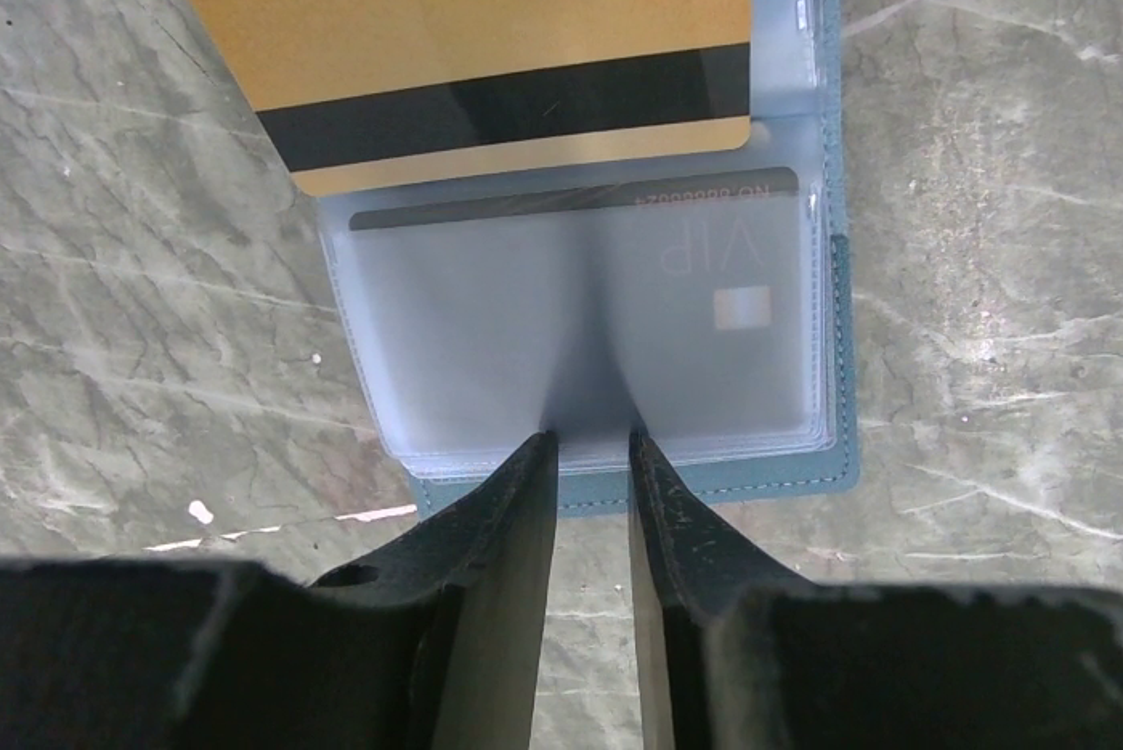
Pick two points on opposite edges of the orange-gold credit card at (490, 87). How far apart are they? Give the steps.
Physical span ~ 8.4 cm
Endpoints: (241, 87), (748, 87)
Apparent span = 748 - 241 = 507 px
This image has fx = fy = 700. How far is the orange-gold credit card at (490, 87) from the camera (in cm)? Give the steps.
Distance = focal length * physical span / apparent span = 700 * 8.4 / 507 = 11.6 cm
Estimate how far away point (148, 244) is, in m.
0.15
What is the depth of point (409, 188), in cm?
13.2
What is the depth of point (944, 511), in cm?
16.2
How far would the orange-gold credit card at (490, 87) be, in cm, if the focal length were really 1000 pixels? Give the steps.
Distance = focal length * physical span / apparent span = 1000 * 8.4 / 507 = 16.6 cm
